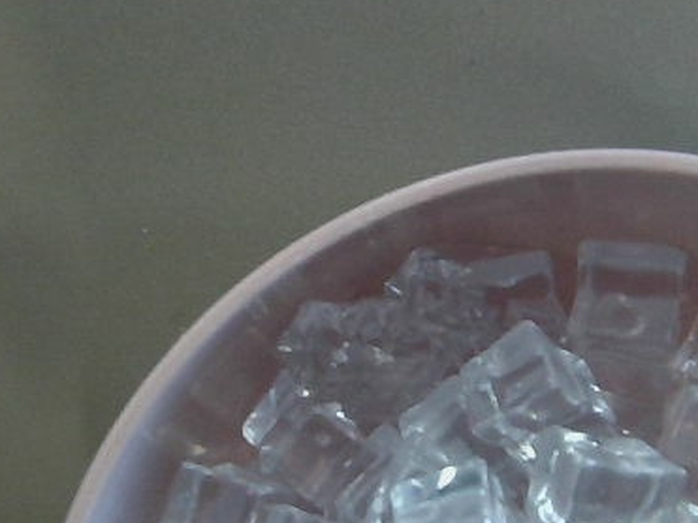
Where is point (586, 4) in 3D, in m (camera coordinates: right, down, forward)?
(0.067, -0.073, 0.252)

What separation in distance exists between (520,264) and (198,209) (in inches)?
3.73

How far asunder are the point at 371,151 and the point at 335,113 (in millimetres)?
15

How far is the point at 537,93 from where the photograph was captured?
252mm

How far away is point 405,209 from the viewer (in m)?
0.153

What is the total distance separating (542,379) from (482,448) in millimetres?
20

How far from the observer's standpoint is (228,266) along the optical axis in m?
0.249

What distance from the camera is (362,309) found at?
0.655 feet

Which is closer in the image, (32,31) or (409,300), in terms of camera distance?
(409,300)

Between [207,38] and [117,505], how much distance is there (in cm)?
13.9

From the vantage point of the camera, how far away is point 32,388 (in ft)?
0.812

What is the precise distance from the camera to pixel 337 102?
0.250m

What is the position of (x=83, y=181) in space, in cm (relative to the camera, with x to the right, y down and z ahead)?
(-7.6, -2.3, 24.7)

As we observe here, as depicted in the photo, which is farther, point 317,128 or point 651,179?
point 317,128

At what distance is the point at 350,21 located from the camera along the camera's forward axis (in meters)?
0.250

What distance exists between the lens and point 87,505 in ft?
0.491

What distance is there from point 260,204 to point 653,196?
116mm

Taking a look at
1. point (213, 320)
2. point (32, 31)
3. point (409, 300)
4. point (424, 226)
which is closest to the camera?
point (213, 320)

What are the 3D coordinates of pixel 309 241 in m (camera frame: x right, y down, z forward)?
(-0.007, -0.003, 0.151)

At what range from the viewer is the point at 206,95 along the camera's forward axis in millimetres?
248

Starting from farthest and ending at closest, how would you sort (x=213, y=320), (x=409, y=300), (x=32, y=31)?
(x=32, y=31), (x=409, y=300), (x=213, y=320)

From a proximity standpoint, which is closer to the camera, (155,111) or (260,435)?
(260,435)

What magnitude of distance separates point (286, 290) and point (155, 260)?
0.093 m
